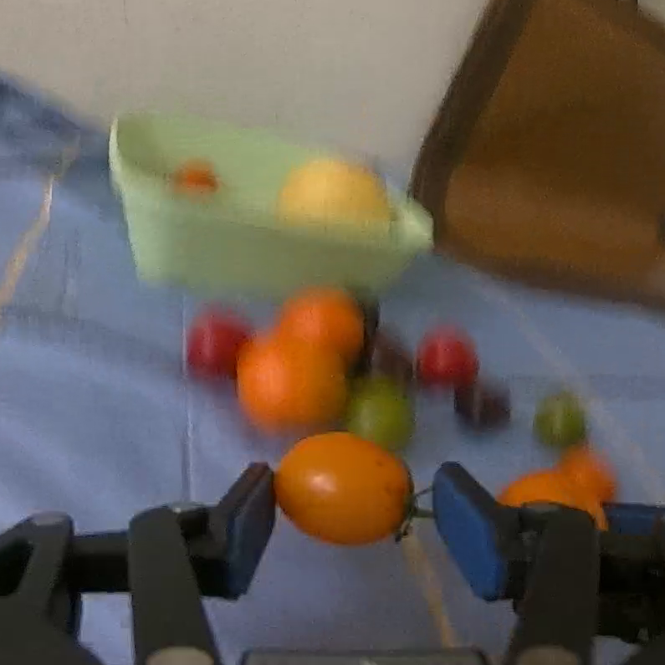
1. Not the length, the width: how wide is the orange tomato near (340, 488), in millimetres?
Something like 32 millimetres.
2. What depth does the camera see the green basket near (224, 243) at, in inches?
Approximately 11.0 inches.
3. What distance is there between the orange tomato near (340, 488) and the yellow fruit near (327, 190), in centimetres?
Close to 22.2 centimetres.
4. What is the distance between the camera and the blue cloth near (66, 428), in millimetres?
I'd say 188 millimetres.
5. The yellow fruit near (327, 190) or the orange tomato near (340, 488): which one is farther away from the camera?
The yellow fruit is the farther one.
